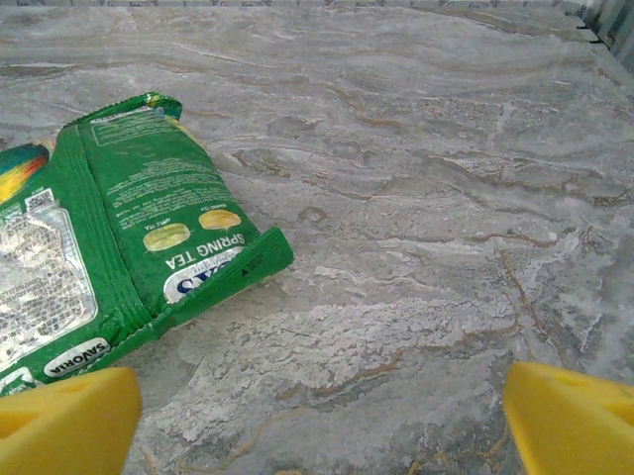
[request] Estimate depth: the surface at (177, 232).
[A] 611 millimeters
[B] 159 millimeters
[C] 312 millimeters
[D] 81 millimeters
[reply] B
[request] how far away is the surface at (313, 332) from the surface at (469, 168)
[A] 30 millimeters
[B] 137 millimeters
[C] 64 millimeters
[D] 293 millimeters
[reply] B
[request] Could you work out the distance between the surface at (177, 232) and the surface at (139, 140)?
[A] 64 millimeters
[B] 33 millimeters
[C] 125 millimeters
[D] 242 millimeters
[reply] A
[request] How far back from the lens is the surface at (139, 140)?
[A] 191 millimeters
[B] 760 millimeters
[C] 1514 millimeters
[D] 381 millimeters
[reply] A
[request] what's the real distance the surface at (457, 400) to the surface at (233, 117)
[A] 679 millimeters
[B] 379 millimeters
[C] 211 millimeters
[D] 1218 millimeters
[reply] C
[request] Tell me which of the surface at (313, 332) and the surface at (233, 117) is more distant from the lens.
[A] the surface at (313, 332)
[B] the surface at (233, 117)
[reply] B
